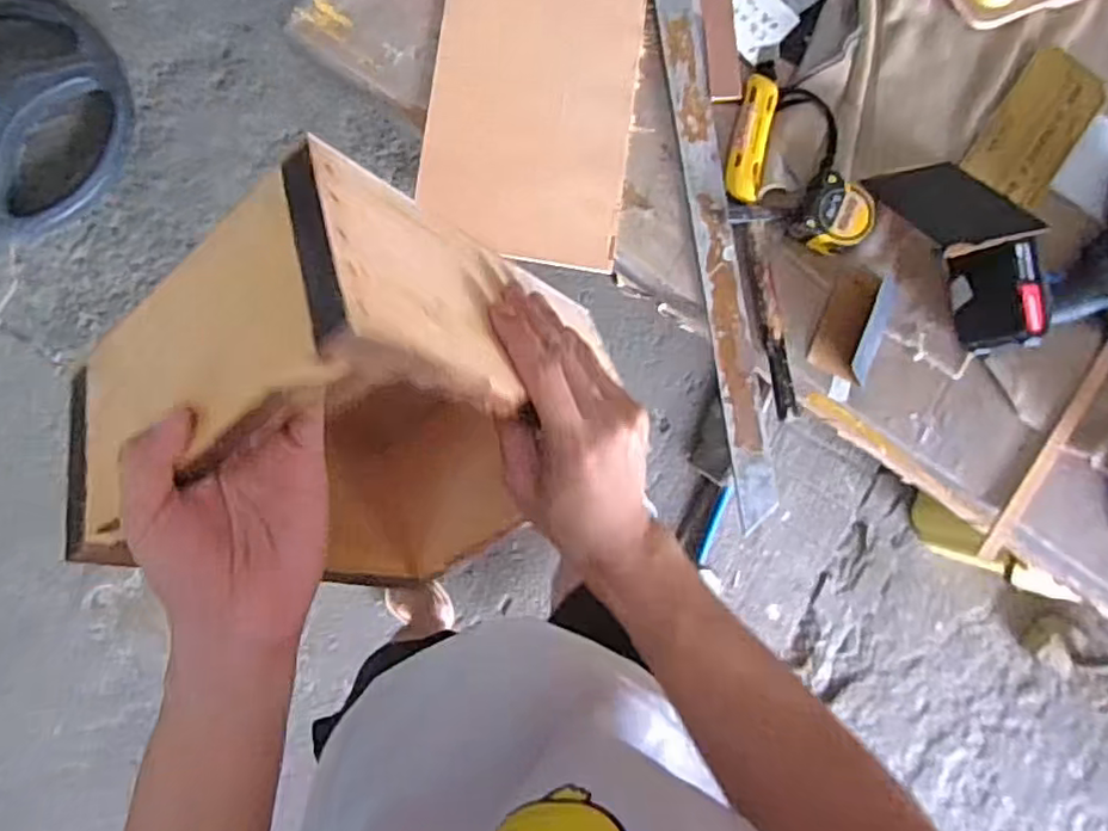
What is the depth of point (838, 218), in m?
0.69
